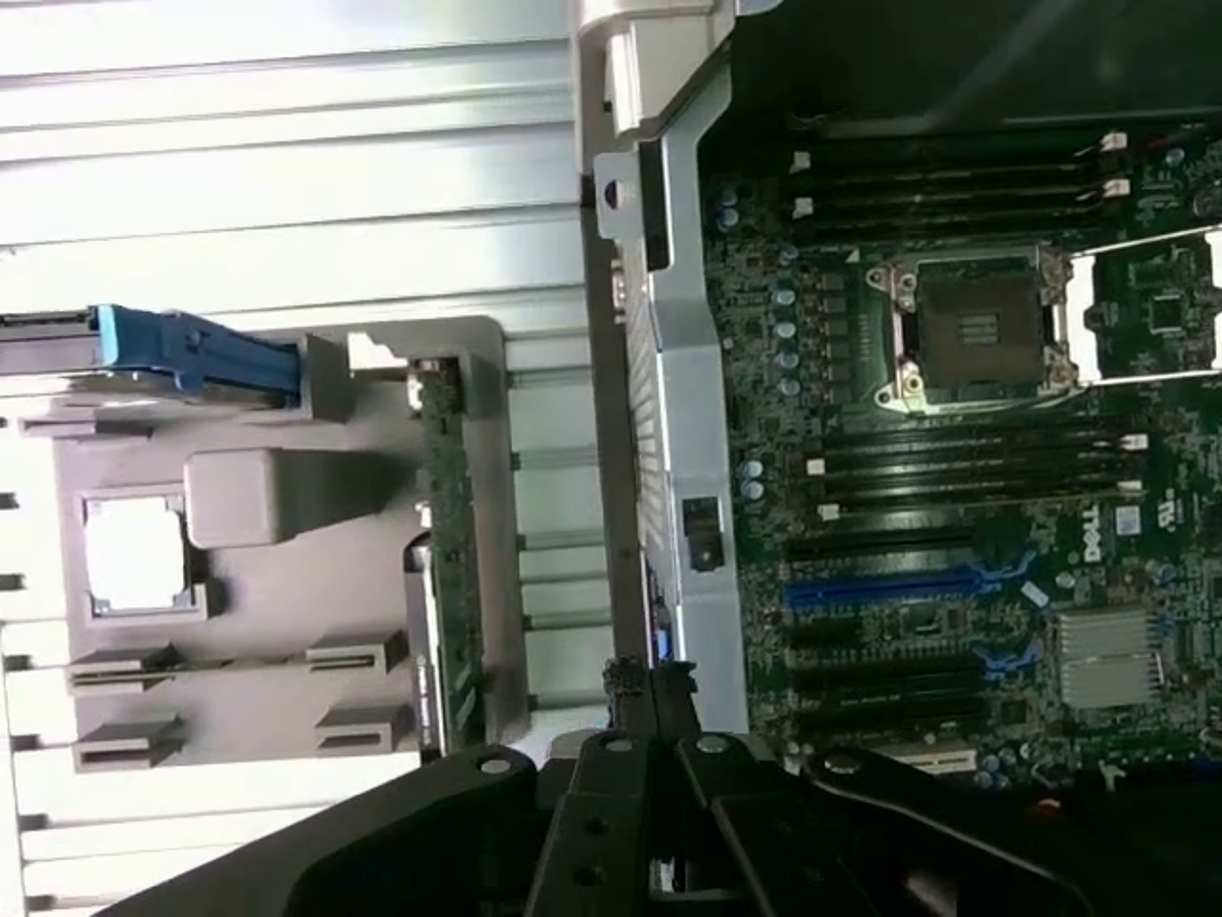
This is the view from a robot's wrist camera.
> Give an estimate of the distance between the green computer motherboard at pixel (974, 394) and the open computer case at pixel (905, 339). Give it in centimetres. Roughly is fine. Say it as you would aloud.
four centimetres
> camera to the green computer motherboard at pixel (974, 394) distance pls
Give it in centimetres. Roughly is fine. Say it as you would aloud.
thirty-five centimetres
